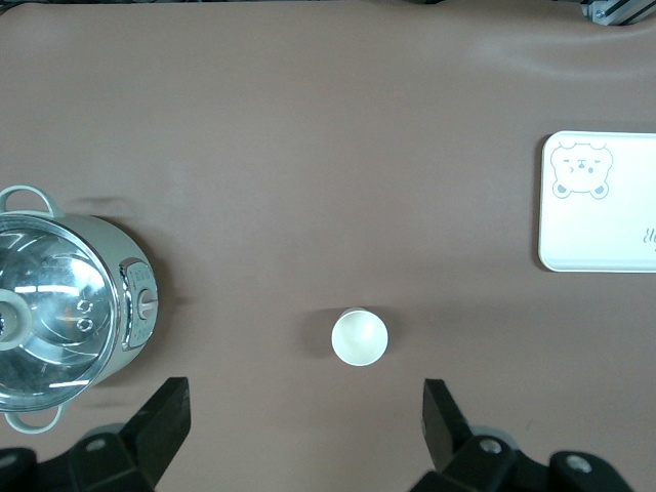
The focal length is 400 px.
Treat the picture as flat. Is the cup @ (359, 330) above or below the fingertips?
Above.
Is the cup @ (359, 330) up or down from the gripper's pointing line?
Down.
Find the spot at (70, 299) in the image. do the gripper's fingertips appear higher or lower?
Lower.
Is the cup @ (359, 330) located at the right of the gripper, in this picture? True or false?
True.
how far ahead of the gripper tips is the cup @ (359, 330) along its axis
Around 39.6 centimetres.
